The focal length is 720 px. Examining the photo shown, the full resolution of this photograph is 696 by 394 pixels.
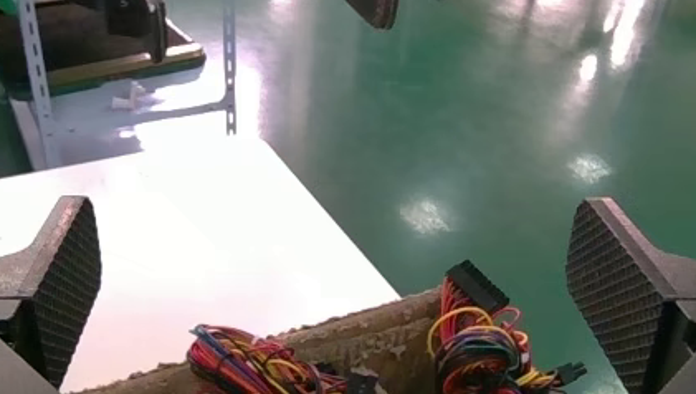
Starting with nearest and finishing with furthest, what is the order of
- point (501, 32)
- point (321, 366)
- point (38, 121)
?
point (321, 366)
point (38, 121)
point (501, 32)

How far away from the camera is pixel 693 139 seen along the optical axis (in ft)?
8.731

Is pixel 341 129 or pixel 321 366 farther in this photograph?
pixel 341 129

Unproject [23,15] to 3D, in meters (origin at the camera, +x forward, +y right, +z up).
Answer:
(1.442, -0.679, 0.379)

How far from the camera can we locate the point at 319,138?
2476 millimetres

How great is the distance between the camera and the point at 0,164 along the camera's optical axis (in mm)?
2091

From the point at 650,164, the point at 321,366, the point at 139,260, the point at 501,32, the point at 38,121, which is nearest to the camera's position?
the point at 321,366

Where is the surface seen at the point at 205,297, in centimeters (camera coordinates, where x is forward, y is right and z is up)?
(85.9, -17.2, -12.0)

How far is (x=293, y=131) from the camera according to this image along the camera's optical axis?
2.489m

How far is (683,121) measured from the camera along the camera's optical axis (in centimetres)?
276.0

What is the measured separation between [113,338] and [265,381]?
1.450 ft

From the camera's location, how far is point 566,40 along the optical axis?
3.279 metres

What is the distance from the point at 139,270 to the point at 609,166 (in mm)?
1944

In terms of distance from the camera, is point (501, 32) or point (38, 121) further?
point (501, 32)

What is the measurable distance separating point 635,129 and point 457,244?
40.44 inches

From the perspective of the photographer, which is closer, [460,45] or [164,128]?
[164,128]

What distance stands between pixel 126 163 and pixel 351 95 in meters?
1.722

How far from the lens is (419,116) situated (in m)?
2.638

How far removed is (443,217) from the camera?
2.156m

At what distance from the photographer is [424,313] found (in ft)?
1.617

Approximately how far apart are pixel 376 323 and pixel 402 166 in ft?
6.225

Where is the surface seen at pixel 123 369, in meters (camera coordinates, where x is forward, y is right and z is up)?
(0.761, -0.242, -0.185)

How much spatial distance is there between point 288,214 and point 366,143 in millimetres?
1487
